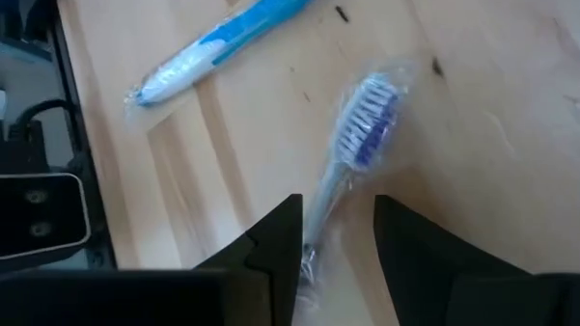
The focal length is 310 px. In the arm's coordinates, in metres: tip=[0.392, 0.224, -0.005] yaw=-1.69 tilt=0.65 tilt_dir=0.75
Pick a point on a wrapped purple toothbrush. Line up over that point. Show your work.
Wrapped purple toothbrush: at (359, 134)
Going straight down, the gripper lands at: (346, 204)
Offset right in the picture ≈ 0.007 m
Offset up in the picture ≈ 0.025 m
Picture right, in the arm's axes = (cos(yaw), sin(yaw)) = (cos(-1.69), sin(-1.69)) = (-0.119, -0.993)
Picture up, in the arm's axes = (-sin(yaw), cos(yaw)) = (0.993, -0.119)
Move = offset right × picture right + offset up × picture up = 0.007 × (-0.119, -0.993) + 0.025 × (0.993, -0.119) = (0.024, -0.010) m
Goal = tip + move = (0.392, 0.224) + (0.024, -0.010) = (0.416, 0.214) m
Length of the move = √(0.024² + (-0.010)²) = 0.026 m
Lined up already (within 0.02 m)? 0.026 ≥ 0.02, so no
